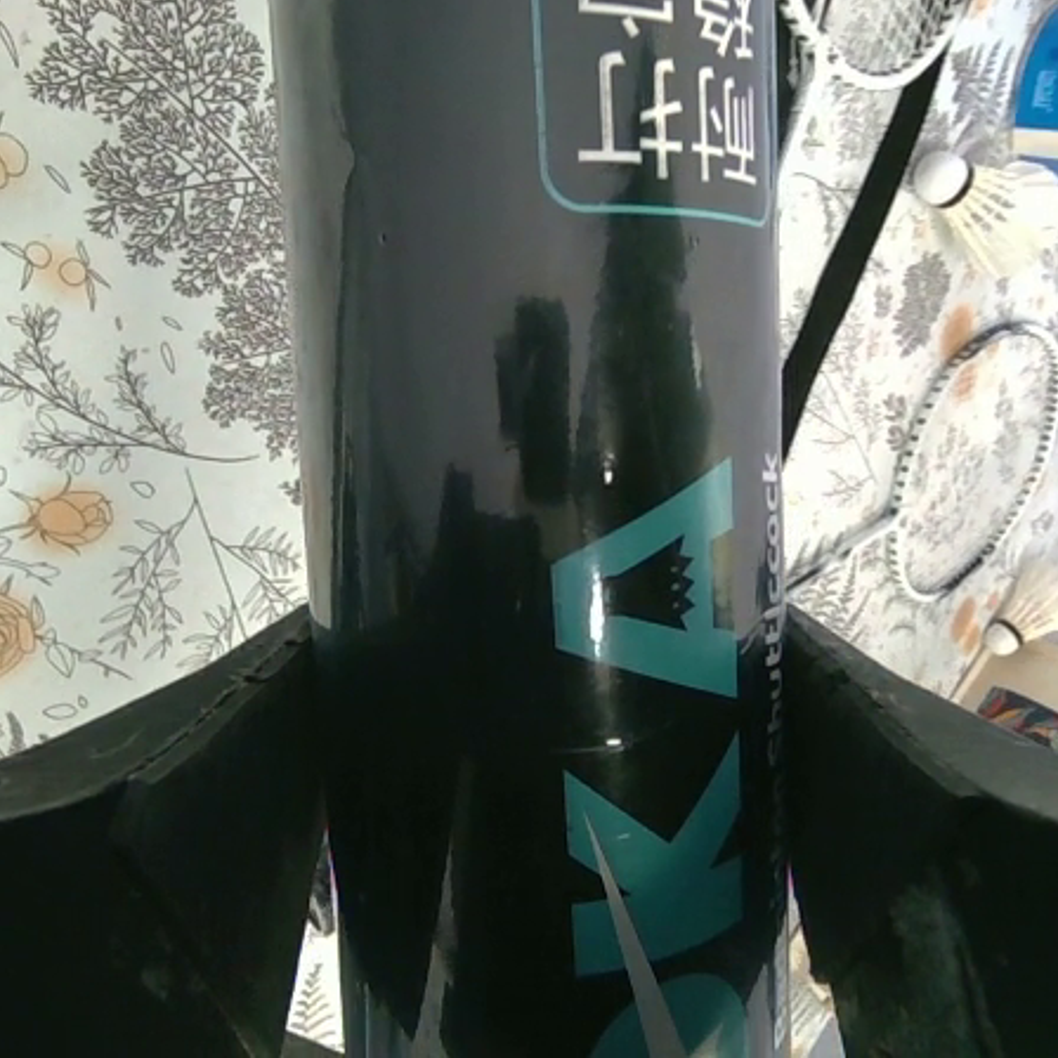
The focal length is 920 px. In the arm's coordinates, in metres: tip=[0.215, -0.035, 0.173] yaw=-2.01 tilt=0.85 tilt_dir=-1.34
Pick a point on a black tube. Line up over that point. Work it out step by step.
Black tube: pixel (539, 301)
Going straight down, the gripper lands at: (173, 405)
Gap right in the picture ≈ -0.025 m, ignoring height (the point only appears right of the landing spot because of the viewpoint)
Gap up in the picture ≈ 0.057 m
Picture right, in the arm's axes = (cos(yaw), sin(yaw)) = (cos(-2.01), sin(-2.01)) = (-0.425, -0.905)
Picture up, in the arm's axes = (-sin(yaw), cos(yaw)) = (0.905, -0.425)
Move = gap right × picture right + gap up × picture up = -0.025 × (-0.425, -0.905) + 0.057 × (0.905, -0.425) = (0.062, -0.002) m
New position = tip + move = (0.215, -0.035) + (0.062, -0.002) = (0.277, -0.037) m
Length of the move = √(0.062² + (-0.002)²) = 0.062 m
Lined up to begin with (within 0.02 m)? 0.062 ≥ 0.02, so no
